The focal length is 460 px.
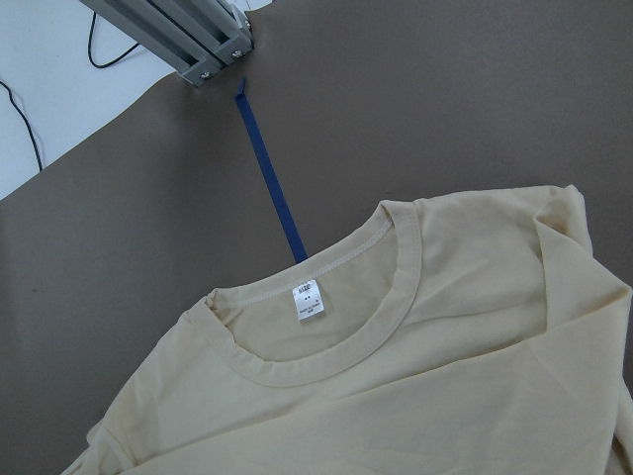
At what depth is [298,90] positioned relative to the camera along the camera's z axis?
0.366m

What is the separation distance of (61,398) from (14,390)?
0.067 metres

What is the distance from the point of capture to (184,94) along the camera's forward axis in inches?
16.19

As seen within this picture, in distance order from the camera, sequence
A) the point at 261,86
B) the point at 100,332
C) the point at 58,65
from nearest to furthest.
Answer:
the point at 261,86
the point at 100,332
the point at 58,65

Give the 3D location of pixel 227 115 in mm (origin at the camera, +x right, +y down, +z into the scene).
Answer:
(-76, -103, 390)

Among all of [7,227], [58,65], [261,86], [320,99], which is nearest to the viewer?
[320,99]

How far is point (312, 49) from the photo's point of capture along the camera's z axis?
1.202 feet

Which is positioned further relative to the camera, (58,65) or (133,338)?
(58,65)

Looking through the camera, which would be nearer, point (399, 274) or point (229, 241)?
point (399, 274)

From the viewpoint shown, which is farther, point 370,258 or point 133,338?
point 133,338

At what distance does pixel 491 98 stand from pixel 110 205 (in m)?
0.340

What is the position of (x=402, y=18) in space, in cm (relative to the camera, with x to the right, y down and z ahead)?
(6.3, -16.2, 33.9)

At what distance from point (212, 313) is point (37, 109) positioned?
50.4 centimetres

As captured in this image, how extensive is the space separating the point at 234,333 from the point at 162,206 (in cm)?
13.5

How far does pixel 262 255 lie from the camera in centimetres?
35.8

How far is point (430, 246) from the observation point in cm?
30.1

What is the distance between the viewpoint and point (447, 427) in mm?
281

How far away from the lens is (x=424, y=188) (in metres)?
0.314

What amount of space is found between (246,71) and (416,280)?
22.7cm

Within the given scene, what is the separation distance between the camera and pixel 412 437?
288 millimetres

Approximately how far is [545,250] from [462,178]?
0.072 meters

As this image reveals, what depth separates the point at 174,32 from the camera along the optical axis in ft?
1.117

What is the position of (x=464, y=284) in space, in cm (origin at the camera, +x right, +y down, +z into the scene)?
(9.3, 3.1, 29.1)
